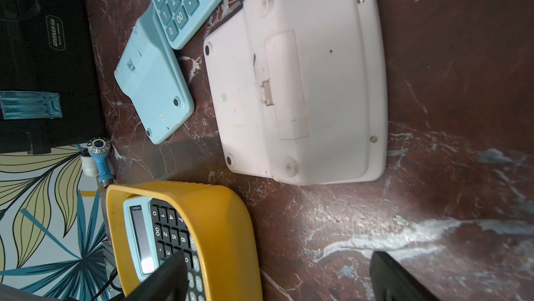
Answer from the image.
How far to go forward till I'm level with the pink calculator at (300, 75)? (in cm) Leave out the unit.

5.6

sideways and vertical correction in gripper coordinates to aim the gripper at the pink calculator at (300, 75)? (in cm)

1.2 to the right, 6.9 up

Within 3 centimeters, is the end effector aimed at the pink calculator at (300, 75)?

no

